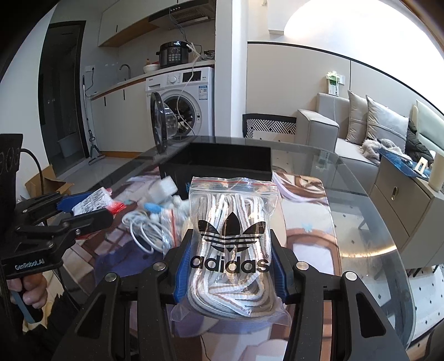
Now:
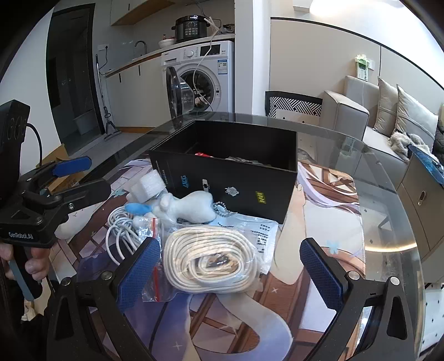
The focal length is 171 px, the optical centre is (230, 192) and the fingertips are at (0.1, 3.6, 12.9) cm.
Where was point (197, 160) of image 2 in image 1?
[198, 169]
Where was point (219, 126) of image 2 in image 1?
[210, 146]
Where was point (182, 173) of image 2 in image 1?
[186, 180]
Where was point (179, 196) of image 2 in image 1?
[184, 198]
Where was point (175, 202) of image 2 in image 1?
[183, 201]
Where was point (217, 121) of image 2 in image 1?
[209, 142]
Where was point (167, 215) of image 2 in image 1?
[178, 210]
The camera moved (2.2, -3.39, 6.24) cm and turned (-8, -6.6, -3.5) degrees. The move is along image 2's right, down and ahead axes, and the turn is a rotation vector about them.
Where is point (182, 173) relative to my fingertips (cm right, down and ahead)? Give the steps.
Same point in image 1: (186, 180)
Lens distortion: small
Without the rotation = (186, 180) rotated by (8, 6.6, 3.5) degrees = (207, 154)
Disparity in x = 207 - 182 = 25 px
Pixels from centre = 207 - 230 = -23 px
Depth = (focal length * move right - pixels from centre * move ahead) / disparity = (171 * 2.2 - (-23) * 6.24) / 25 = (376.2 - (-143.52)) / 25 = 519.72 / 25 = 20.8 cm
Right of the camera ≈ -6.0 cm
Down from the camera ≈ -2.4 cm
Offset = (right, down, depth) - fingertips = (-6.0, -2.4, 20.8) - (0.1, 3.6, 12.9) = (-6.1, -6.0, 7.9) cm
Between the fingers? no
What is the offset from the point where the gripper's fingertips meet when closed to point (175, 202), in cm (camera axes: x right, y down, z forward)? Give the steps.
Same point in image 1: (183, 201)
Lens distortion: small
Without the rotation = (183, 201) rotated by (8, 6.6, 3.5) degrees = (204, 175)
Disparity in x = 204 - 175 = 29 px
Pixels from centre = 204 - 230 = -26 px
Depth = (focal length * move right - pixels from centre * move ahead) / disparity = (171 * 2.2 - (-26) * 6.24) / 29 = (376.2 - (-162.24)) / 29 = 538.44 / 29 = 18.6 cm
Right of the camera ≈ -6.2 cm
Down from the camera ≈ 1.1 cm
Offset = (right, down, depth) - fingertips = (-6.2, 1.1, 18.6) - (0.1, 3.6, 12.9) = (-6.3, -2.5, 5.7) cm
Between the fingers? no
